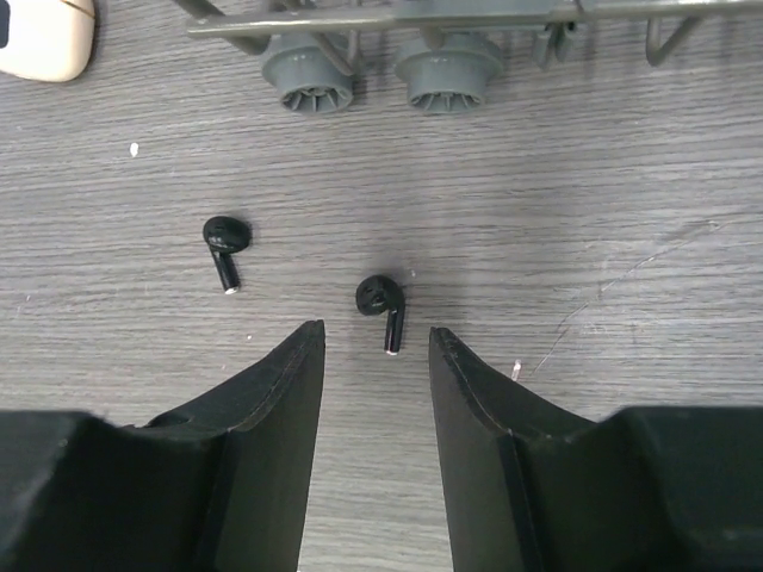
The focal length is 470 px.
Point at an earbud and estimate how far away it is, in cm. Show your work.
Position in the image: (379, 294)
Opposite edges: (366, 278), (402, 333)
Span in the image = sqrt((402 - 366)^2 + (333 - 278)^2) = 66 px
Real span: about 2.5 cm
Depth = focal length * real span / span in the image = 470 * 2.5 / 66 = 17.8 cm
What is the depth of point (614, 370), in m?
0.171
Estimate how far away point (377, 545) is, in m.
0.197
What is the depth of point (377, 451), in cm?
19.3
